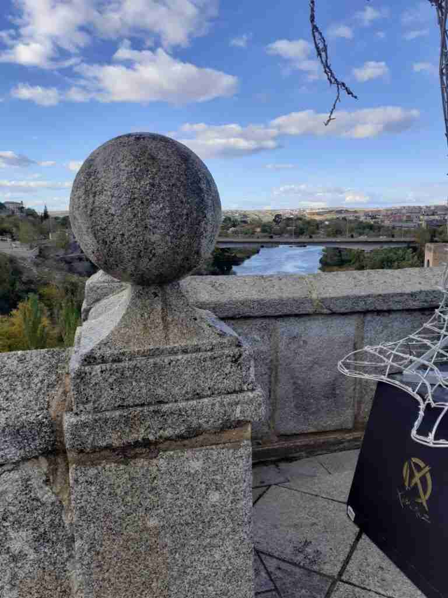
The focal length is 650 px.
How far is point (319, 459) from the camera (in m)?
3.08
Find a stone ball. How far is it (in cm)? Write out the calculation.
Pixel: (145, 209)
Edges: (94, 152), (196, 266)
Apparent span = √((196 - 94)² + (266 - 152)²) = 153 px
Real span ≈ 39.9 cm
Distance from the camera = focal length · real span / apparent span = 650 · 39.9 / 153 = 169.5 cm
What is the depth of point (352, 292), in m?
2.94
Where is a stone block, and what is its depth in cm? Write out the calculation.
Pixel: (159, 421)
Edges: (66, 435), (263, 406)
Apparent span = √((263 - 66)² + (435 - 406)²) = 199 px
Real span ≈ 54.2 cm
Distance from the camera = focal length · real span / apparent span = 650 · 54.2 / 199 = 177.0 cm
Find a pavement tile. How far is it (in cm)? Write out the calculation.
Pixel: (303, 529)
Edges: (254, 508), (349, 548)
Apparent span = √((349 - 254)² + (548 - 508)²) = 103 px
Real span ≈ 40.4 cm
Distance from the camera = focal length · real span / apparent span = 650 · 40.4 / 103 = 255.0 cm
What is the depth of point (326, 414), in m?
3.08
